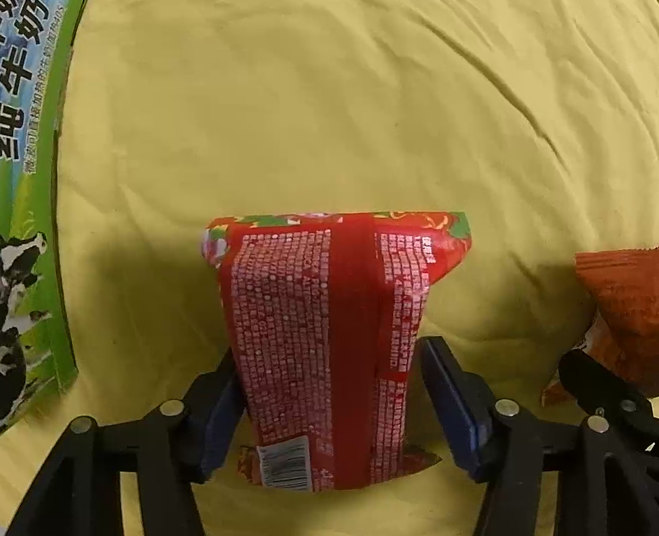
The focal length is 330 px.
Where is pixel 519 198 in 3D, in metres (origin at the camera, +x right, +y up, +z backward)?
(0.081, 0.029, -0.122)

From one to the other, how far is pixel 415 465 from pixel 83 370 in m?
0.159

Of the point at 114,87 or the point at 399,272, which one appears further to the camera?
the point at 114,87

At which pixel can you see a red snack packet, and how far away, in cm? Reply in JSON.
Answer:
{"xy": [329, 336], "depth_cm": 8.4}

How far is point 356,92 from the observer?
0.379ft

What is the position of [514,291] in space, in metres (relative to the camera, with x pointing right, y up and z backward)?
(0.079, -0.011, -0.126)

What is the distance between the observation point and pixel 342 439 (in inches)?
3.75

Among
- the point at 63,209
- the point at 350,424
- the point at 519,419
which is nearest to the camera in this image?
the point at 519,419

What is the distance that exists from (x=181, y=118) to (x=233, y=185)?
3.6 cm

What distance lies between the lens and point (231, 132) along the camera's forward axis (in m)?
0.116

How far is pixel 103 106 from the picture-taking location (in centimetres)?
10.8

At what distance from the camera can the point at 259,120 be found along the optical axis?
11.6 centimetres

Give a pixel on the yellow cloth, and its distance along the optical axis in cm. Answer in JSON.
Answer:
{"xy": [335, 77], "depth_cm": 11.4}

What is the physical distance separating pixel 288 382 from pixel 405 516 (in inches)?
5.59

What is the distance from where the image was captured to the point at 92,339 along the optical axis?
0.126m

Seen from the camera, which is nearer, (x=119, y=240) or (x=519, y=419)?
(x=519, y=419)

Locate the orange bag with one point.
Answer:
(652,304)

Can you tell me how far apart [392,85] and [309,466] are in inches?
5.69

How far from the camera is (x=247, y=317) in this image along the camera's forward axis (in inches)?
3.26

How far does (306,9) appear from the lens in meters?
0.107
